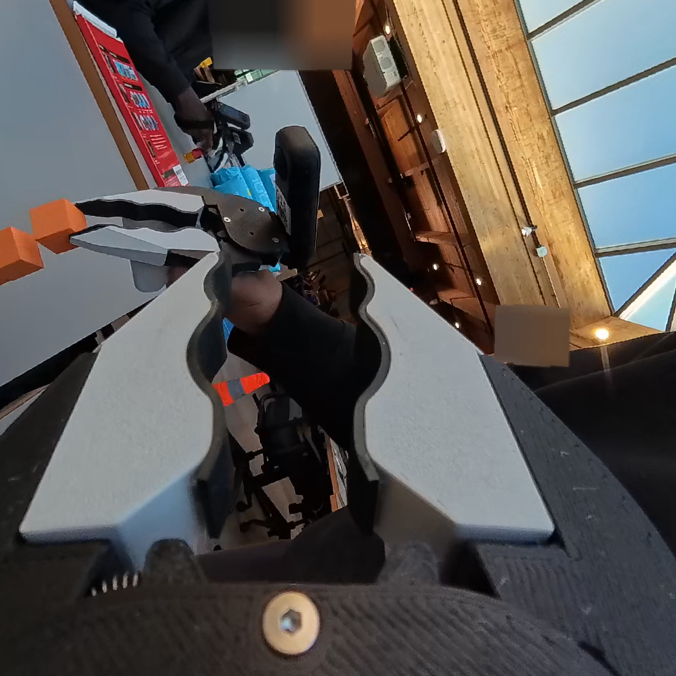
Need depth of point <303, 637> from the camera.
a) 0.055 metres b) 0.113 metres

a

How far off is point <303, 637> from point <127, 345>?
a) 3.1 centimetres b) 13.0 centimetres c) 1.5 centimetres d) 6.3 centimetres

d

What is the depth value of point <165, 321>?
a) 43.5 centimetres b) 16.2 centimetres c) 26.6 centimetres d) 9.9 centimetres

d

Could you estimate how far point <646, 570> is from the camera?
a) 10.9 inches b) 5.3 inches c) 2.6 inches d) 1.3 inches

c

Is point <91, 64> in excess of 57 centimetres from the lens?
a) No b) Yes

b

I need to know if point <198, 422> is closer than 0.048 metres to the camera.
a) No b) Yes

a

